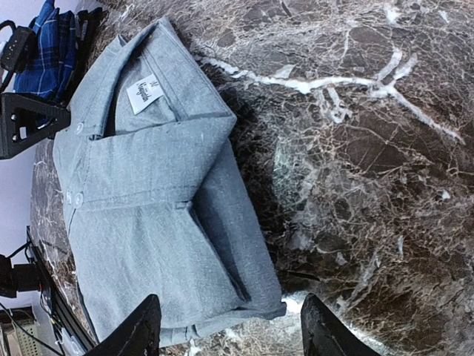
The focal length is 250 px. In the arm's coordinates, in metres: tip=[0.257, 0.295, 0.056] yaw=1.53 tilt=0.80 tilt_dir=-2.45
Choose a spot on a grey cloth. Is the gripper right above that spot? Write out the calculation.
Grey cloth: pixel (161, 222)
Spot straight below the gripper: (248, 298)
Offset right in the image ≈ -0.056 m
Offset up in the image ≈ 0.032 m
Image right, in the arm's axes = (cos(yaw), sin(yaw)) = (cos(1.53), sin(1.53)) = (0.041, 0.999)
Image up, in the arm's axes = (-sin(yaw), cos(yaw)) = (-0.999, 0.041)
Move = offset right × image right + offset up × image up = -0.056 × (0.041, 0.999) + 0.032 × (-0.999, 0.041) = (-0.034, -0.055) m
Target = tip + move = (0.257, 0.295) + (-0.034, -0.055) = (0.223, 0.240) m
Length of the move = √((-0.034)² + (-0.055)²) = 0.065 m
Lined up (within 0.02 m)? 0.065 ≥ 0.02, so no
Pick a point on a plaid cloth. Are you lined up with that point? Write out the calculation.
Plaid cloth: pixel (47, 76)
Spot straight below the gripper: (248, 298)
Offset right in the image ≈ -0.369 m
Offset up in the image ≈ 0.250 m
Image right, in the arm's axes = (cos(yaw), sin(yaw)) = (cos(1.53), sin(1.53)) = (0.041, 0.999)
Image up, in the arm's axes = (-sin(yaw), cos(yaw)) = (-0.999, 0.041)
Move = offset right × image right + offset up × image up = -0.369 × (0.041, 0.999) + 0.250 × (-0.999, 0.041) = (-0.265, -0.358) m
Target = tip + move = (0.257, 0.295) + (-0.265, -0.358) = (-0.008, -0.063) m
Length of the move = √((-0.265)² + (-0.358)²) = 0.445 m
Lined up (within 0.02 m)? 0.445 ≥ 0.02, so no
